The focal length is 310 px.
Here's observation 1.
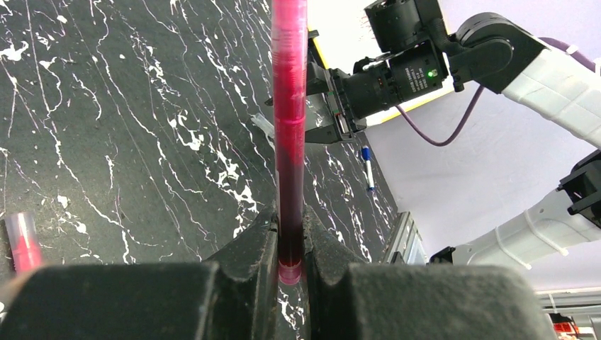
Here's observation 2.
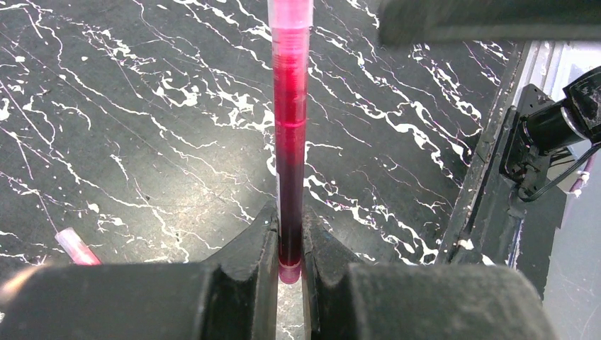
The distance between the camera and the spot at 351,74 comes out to 0.391 m.
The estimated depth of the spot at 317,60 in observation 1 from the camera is 0.652 m.
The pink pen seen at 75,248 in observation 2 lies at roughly 0.231 m from the camera.
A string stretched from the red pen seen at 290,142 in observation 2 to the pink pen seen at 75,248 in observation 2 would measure 0.226 m.
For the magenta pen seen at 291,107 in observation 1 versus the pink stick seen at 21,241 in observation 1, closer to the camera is the magenta pen.
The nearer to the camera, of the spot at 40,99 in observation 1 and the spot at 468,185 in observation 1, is the spot at 40,99 in observation 1.
